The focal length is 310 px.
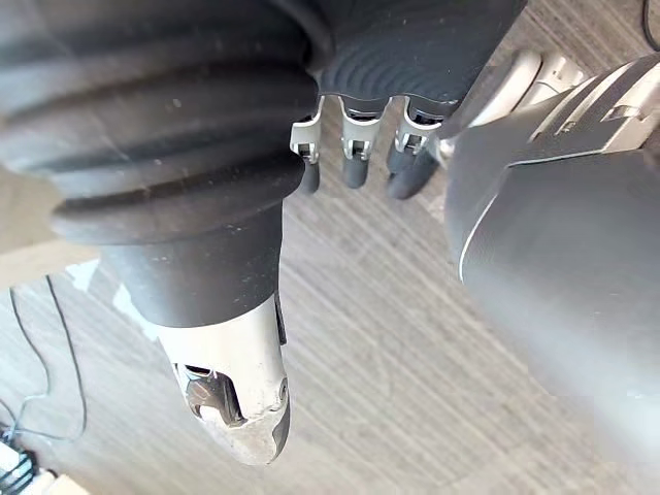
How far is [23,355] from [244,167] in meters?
1.424

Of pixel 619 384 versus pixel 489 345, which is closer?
pixel 619 384

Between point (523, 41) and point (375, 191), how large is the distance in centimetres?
30.3

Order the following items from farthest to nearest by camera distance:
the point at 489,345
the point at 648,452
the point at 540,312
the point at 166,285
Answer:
the point at 489,345, the point at 540,312, the point at 648,452, the point at 166,285

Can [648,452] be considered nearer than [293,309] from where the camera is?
Yes

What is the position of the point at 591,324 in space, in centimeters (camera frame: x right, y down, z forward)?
(9.0, 2.2, 10.3)

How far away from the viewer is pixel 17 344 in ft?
3.354

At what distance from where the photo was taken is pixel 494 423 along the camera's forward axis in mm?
702

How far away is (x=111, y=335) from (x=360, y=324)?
0.719 metres

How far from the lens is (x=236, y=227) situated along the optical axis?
0.057 meters

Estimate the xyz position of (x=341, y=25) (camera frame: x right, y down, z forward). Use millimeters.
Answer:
(5, -50, 66)

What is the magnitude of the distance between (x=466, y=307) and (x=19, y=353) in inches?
54.45

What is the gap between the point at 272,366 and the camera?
75mm

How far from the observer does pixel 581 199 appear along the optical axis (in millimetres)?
118

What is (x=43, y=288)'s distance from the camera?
894mm

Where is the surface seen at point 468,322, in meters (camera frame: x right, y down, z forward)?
(0.299, 0.127, 0.630)

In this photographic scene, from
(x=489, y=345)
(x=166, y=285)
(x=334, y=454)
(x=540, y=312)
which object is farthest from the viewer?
(x=334, y=454)

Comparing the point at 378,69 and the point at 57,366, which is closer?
the point at 378,69

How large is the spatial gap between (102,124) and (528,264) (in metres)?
0.147

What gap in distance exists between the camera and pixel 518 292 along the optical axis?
133 millimetres

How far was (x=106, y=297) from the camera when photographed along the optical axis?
0.846m

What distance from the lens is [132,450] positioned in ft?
3.541

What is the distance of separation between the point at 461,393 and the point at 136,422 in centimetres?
99.3
